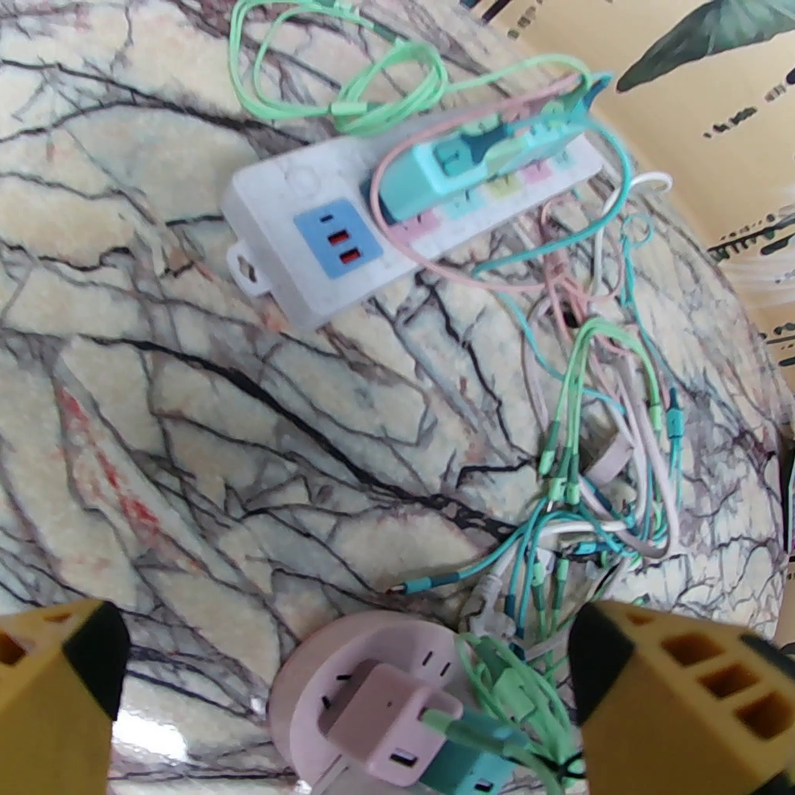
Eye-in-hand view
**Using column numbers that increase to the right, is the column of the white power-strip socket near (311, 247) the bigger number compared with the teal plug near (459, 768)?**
No.

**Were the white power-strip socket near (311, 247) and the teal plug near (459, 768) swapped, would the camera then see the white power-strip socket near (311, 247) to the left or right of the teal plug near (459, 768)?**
Right.

